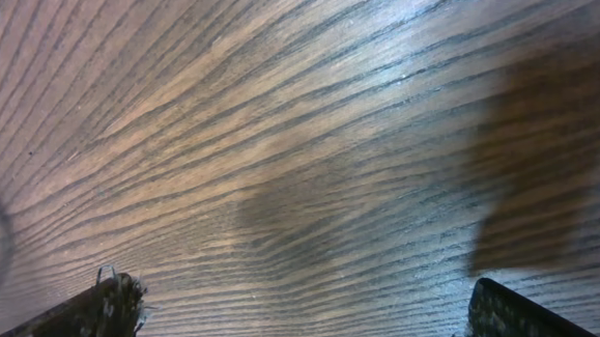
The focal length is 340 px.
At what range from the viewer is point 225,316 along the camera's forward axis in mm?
166

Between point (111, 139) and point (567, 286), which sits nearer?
point (567, 286)

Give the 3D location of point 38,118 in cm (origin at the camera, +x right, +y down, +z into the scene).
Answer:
(-13.7, -2.6, 17.9)

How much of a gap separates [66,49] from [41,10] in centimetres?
1.9

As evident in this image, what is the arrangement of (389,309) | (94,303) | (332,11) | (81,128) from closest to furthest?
1. (94,303)
2. (332,11)
3. (389,309)
4. (81,128)

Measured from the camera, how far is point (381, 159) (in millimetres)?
106

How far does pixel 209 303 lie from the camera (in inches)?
6.60

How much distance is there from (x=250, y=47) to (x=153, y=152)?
0.227 ft

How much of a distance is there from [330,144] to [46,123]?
0.518 ft

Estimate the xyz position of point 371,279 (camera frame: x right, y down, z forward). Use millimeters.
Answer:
(26, 41, 122)

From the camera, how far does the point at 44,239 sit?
221mm

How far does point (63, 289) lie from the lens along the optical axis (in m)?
0.233

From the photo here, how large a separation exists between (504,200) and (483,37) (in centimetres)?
4.5

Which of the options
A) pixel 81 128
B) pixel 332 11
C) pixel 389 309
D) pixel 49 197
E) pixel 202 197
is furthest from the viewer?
pixel 49 197

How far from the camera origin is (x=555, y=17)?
77mm

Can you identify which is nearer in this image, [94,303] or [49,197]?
[94,303]

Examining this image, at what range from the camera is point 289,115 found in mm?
115

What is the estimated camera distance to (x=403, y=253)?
113 millimetres

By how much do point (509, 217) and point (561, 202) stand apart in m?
0.013

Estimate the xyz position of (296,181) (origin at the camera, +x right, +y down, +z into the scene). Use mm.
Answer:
(-1, 5, 122)

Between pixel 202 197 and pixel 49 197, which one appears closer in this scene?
pixel 202 197

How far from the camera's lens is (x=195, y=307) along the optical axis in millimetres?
174

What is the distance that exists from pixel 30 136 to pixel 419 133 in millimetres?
205
